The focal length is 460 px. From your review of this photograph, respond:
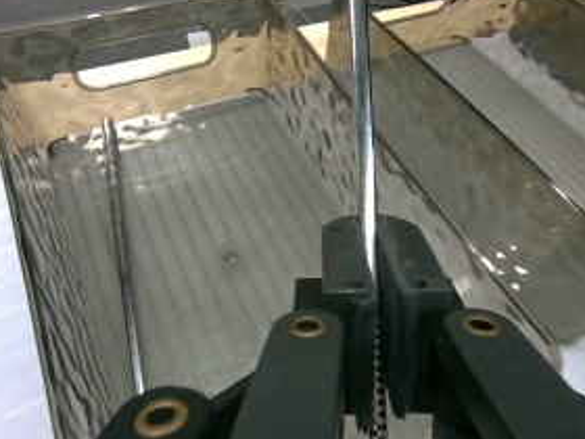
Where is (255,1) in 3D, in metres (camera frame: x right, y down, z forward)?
(-0.022, -0.133, 0.280)

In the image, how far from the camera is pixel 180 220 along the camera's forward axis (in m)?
0.264

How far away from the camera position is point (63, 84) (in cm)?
28.0

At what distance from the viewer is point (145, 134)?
0.995 feet

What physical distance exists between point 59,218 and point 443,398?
23.5 cm

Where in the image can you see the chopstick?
(362, 105)

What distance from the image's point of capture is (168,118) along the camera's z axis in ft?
1.030

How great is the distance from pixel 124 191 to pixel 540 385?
25.9cm

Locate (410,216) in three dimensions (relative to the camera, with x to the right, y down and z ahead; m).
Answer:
(0.055, -0.001, 0.206)

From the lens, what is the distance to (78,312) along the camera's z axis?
0.693 ft

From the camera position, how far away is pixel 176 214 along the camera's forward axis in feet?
0.876

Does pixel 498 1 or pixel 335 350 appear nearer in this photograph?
pixel 335 350

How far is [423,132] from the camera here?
0.875 feet

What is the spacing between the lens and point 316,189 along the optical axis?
0.283 metres

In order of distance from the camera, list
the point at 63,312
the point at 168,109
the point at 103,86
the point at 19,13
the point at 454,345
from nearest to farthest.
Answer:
the point at 454,345, the point at 63,312, the point at 103,86, the point at 168,109, the point at 19,13

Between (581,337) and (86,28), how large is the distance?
0.315 m

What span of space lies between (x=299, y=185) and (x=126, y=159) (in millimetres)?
109

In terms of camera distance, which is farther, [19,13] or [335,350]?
[19,13]
